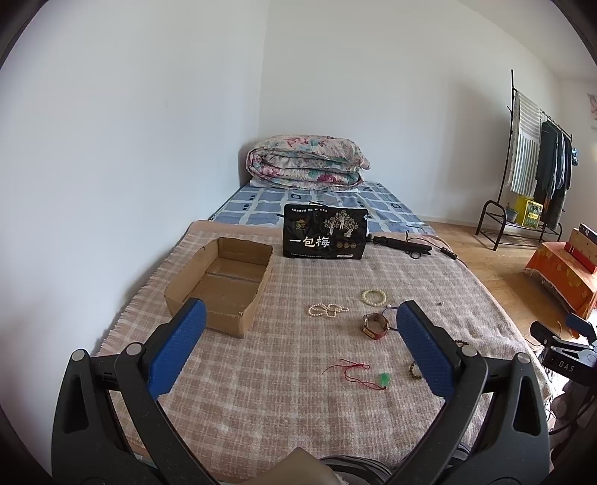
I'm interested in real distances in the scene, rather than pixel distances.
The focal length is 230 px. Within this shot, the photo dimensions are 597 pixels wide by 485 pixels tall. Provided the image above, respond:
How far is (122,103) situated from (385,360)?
2.369 feet

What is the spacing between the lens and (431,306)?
0.468 metres

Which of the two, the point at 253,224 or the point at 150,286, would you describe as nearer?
the point at 150,286

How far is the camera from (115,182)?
0.356 meters

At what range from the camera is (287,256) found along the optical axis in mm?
646

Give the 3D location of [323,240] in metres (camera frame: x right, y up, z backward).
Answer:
(0.065, -0.013, -0.633)

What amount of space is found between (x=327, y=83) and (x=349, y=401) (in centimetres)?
187.5

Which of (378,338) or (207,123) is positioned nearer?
(378,338)

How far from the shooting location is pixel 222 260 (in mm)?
585

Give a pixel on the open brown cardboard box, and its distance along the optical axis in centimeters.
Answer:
(224, 284), 50.4 centimeters

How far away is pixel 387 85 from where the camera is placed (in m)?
1.464

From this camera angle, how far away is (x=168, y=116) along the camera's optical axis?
1.652 ft

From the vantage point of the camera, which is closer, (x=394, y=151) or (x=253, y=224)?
(x=253, y=224)

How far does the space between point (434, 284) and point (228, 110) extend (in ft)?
3.672

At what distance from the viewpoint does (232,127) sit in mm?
1083

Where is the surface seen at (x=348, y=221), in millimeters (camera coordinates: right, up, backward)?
(133, 40, -626)

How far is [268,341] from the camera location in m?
0.381

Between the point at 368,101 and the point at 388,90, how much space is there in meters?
0.210
